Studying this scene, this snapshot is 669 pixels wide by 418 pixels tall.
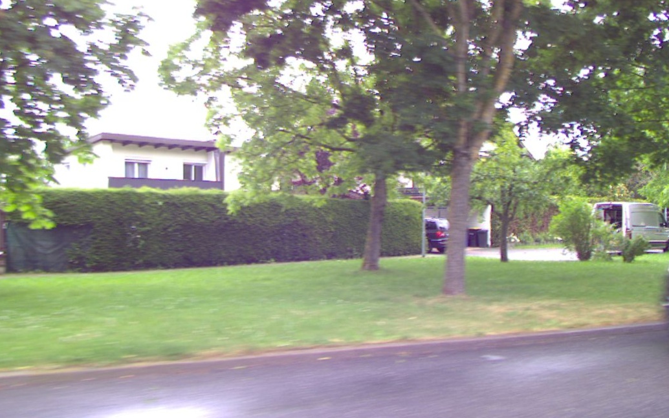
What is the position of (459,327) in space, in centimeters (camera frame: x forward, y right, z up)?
(719, 136, -125)

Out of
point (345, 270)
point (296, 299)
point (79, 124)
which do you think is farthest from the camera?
point (345, 270)

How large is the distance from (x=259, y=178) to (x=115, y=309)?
10509 millimetres

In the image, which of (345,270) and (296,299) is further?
(345,270)

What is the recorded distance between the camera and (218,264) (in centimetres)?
2034

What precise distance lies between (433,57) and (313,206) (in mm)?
16516

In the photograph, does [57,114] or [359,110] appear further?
[57,114]

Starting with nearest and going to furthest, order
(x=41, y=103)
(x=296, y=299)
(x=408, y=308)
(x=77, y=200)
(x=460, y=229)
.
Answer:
(x=408, y=308)
(x=296, y=299)
(x=460, y=229)
(x=41, y=103)
(x=77, y=200)

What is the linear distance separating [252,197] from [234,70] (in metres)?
3.68

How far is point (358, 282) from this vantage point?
511 inches

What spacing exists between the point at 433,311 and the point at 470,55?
449cm

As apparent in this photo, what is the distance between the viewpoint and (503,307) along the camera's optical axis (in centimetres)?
889

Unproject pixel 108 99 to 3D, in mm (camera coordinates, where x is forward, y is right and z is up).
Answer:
(12990, -4752, 2214)

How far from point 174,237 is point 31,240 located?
4.57 m

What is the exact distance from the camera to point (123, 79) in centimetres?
1160

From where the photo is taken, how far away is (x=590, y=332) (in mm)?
7638

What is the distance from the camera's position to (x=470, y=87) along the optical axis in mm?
10268

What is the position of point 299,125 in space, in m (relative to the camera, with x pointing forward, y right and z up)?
(22.05, -1.26, 2.80)

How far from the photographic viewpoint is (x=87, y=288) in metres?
11.8

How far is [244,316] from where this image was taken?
758 cm

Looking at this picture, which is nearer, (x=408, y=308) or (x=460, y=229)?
(x=408, y=308)

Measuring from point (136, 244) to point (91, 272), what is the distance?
3.15 meters

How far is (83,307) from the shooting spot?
8715mm
